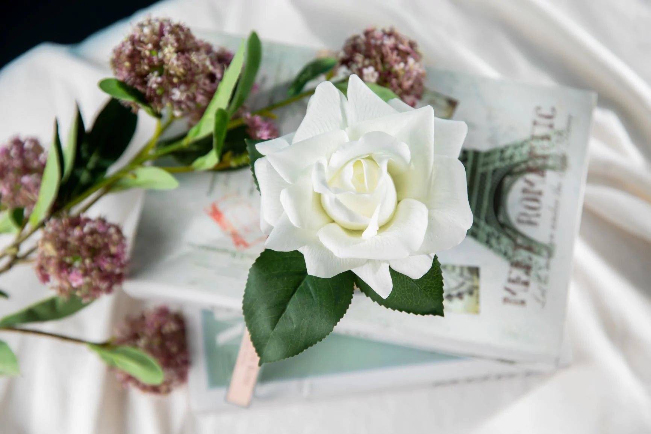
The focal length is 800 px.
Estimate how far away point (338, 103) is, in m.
0.317
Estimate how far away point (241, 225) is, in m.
0.444
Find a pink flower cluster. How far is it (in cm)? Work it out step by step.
Pixel: (170, 67)
Opposite edges: (121, 42), (215, 89)
Apparent span = √((215 - 121)² + (89 - 42)²) = 105 px
True span ≈ 5.0 cm
Distance = focal length × true span / apparent span = 800 × 5.0 / 105 = 38.1 cm
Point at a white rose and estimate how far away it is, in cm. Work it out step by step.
Pixel: (364, 186)
Opposite edges: (258, 180), (465, 192)
Apparent span = √((465 - 258)² + (192 - 180)²) = 207 px
True span ≈ 7.9 cm
Distance = focal length × true span / apparent span = 800 × 7.9 / 207 = 30.5 cm
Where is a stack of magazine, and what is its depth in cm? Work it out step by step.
Pixel: (476, 272)
Opposite edges: (127, 291), (580, 210)
Apparent span = √((580 - 127)² + (291 - 210)²) = 460 px
True span ≈ 25.8 cm
Distance = focal length × true span / apparent span = 800 × 25.8 / 460 = 44.9 cm
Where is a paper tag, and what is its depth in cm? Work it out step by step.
Pixel: (244, 373)
Opposite edges: (239, 404), (248, 330)
Apparent span = √((248 - 239)² + (404 - 330)²) = 75 px
True span ≈ 4.3 cm
Distance = focal length × true span / apparent span = 800 × 4.3 / 75 = 45.9 cm
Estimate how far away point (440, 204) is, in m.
0.306
